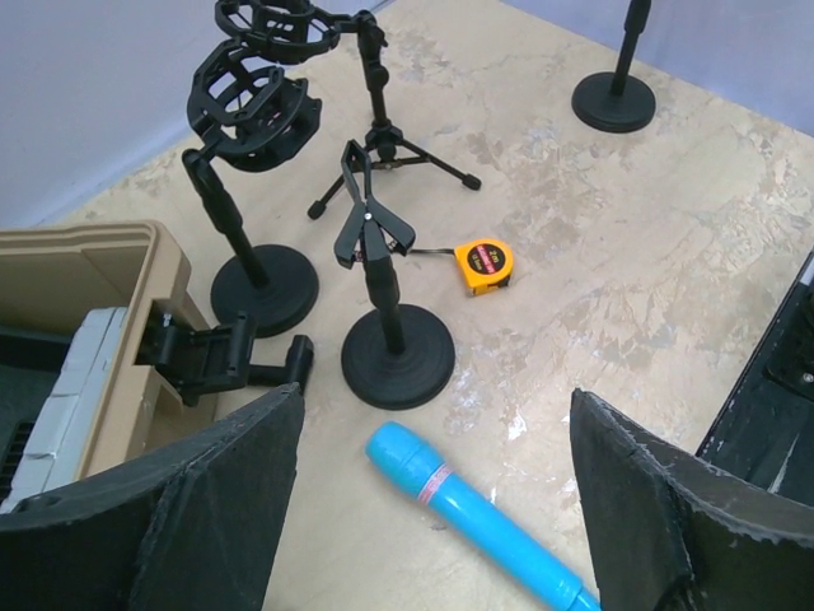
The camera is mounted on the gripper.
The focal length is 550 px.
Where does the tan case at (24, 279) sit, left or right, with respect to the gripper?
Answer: Left
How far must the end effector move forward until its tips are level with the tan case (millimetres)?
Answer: 217 mm
